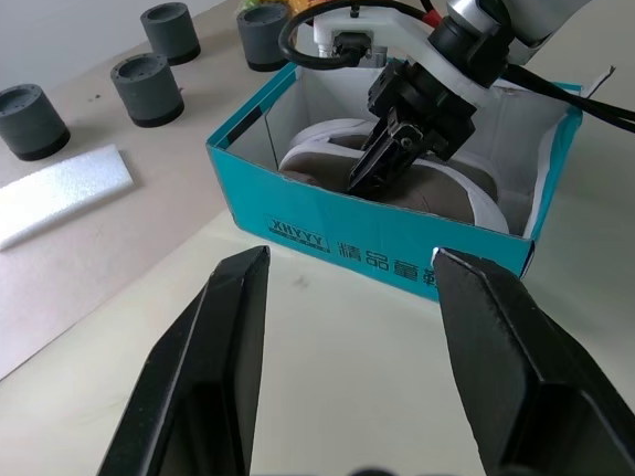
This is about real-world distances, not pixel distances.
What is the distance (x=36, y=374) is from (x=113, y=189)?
7.43 inches

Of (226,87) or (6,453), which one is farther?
(226,87)

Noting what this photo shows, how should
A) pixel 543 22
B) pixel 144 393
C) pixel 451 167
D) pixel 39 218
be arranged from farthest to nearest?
pixel 39 218 > pixel 451 167 > pixel 543 22 > pixel 144 393

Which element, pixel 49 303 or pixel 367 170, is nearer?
pixel 367 170

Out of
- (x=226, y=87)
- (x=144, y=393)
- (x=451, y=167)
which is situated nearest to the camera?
(x=144, y=393)

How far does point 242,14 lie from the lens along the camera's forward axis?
50.9 cm

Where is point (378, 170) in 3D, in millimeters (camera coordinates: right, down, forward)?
(39, -44, 285)

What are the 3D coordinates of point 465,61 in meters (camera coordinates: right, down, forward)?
(0.084, -0.101, 0.245)

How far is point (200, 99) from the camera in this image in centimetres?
51.2

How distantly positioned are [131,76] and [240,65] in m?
0.138

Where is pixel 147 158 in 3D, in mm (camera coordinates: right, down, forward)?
(-180, -84, 454)

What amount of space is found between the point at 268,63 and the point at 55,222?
0.296m

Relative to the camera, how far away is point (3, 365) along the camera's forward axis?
0.311 meters

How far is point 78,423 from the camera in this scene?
10.89 inches

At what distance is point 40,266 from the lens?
0.375m

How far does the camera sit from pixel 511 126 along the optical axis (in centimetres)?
31.8

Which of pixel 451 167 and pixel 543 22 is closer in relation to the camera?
pixel 543 22

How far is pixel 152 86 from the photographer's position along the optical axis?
458 millimetres

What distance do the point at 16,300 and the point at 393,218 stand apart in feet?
1.040

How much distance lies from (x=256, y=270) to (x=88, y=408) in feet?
0.877

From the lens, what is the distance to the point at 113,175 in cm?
43.3

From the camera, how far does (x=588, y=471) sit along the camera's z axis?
6.3 cm

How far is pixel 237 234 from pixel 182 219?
0.063 m
